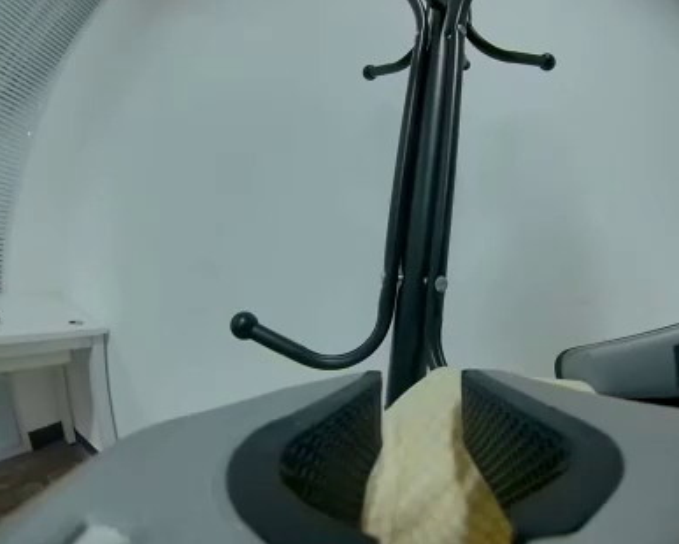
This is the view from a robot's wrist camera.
(1) Please compare the black coat stand at (421,151) and the spot at pixel (307,7) and say which is nearer to the camera.
Solution: black coat stand at (421,151)
(2) The spot at pixel (541,260) closer than 30 centimeters to the lens? (yes/no)
Solution: No.
(3) In this picture, how far from the camera is the spot at pixel (178,185)? Measure in cm. Leave out the unit.
Solution: 81.5
(4) What depth would a depth sensor at the camera report for the spot at pixel (574,318)? Measure in cm. Leave out the unit.
Solution: 45.5
(5) Depth estimate for the spot at pixel (227,304), please. Measure in cm. Leave out the unit.
Solution: 74.0
(6) How far is the spot at pixel (178,185) from the black coat stand at (421,151)? Measure in cm. Leave out the unit.
Solution: 87.4
(7) How far does the spot at pixel (328,325) lie from the point of view of this shot? Measure in cm. Leave out the unit.
Solution: 64.4
(8) distance camera the spot at pixel (200,130)
Measure in cm. Leave out the unit.
Solution: 79.8
